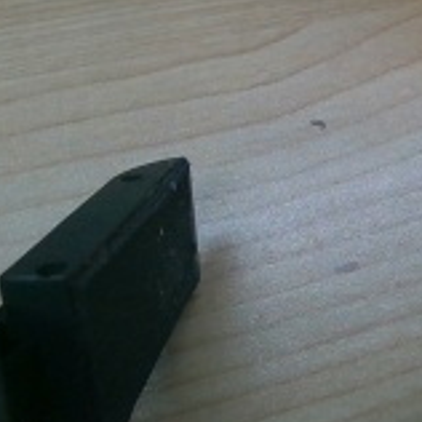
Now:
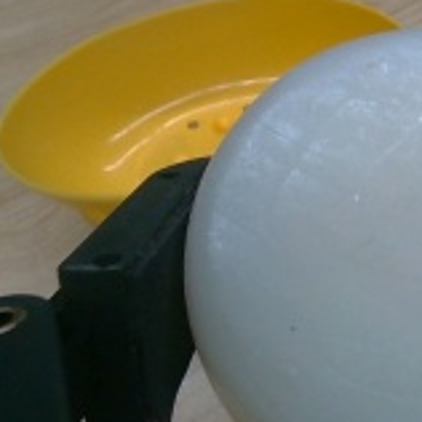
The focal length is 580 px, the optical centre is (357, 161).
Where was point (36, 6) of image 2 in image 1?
out of view
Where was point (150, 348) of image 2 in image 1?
on the gripper
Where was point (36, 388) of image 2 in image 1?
on the gripper
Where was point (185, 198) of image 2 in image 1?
on the gripper
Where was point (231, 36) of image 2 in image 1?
out of view
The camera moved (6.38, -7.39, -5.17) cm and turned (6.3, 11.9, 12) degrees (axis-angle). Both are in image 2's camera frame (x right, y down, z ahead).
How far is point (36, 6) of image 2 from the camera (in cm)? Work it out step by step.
Same point in image 1: out of view, so can't triangulate
Estimated depth ≈ 27.0 cm
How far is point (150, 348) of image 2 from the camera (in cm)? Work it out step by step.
Same point in image 1: it moves with the camera, so can't triangulate
Estimated depth ≈ 7.1 cm
